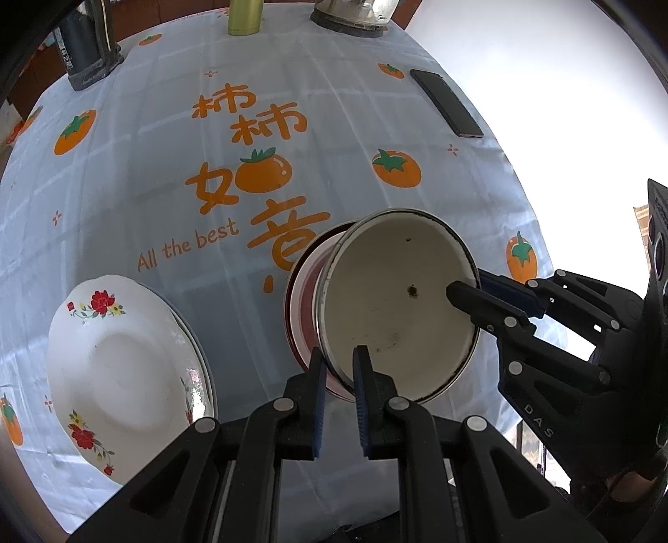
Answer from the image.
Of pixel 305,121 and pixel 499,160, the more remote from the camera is pixel 499,160.
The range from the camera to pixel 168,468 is 1.8 inches.
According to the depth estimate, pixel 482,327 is 5.0 inches from the camera.
